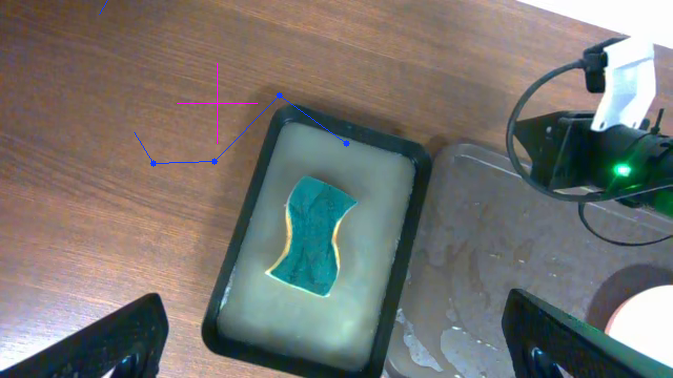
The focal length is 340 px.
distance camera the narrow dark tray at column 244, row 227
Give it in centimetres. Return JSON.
{"answer_cm": 37.9}

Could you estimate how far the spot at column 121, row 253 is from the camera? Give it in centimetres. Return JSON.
{"answer_cm": 36.7}

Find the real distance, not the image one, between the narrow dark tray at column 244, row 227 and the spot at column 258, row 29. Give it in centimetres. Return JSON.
{"answer_cm": 25.3}

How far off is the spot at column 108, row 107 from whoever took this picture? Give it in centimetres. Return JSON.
{"answer_cm": 39.5}

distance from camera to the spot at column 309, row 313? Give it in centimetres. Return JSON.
{"answer_cm": 37.7}

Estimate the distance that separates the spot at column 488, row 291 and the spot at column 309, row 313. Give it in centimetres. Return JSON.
{"answer_cm": 21.4}

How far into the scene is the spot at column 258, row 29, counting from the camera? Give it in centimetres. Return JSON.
{"answer_cm": 43.6}

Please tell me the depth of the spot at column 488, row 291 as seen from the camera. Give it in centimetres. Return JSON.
{"answer_cm": 40.7}

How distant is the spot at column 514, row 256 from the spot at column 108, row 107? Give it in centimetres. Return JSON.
{"answer_cm": 51.8}

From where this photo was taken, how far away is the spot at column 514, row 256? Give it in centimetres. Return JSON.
{"answer_cm": 41.9}

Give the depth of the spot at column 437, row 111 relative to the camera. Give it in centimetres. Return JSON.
{"answer_cm": 44.5}

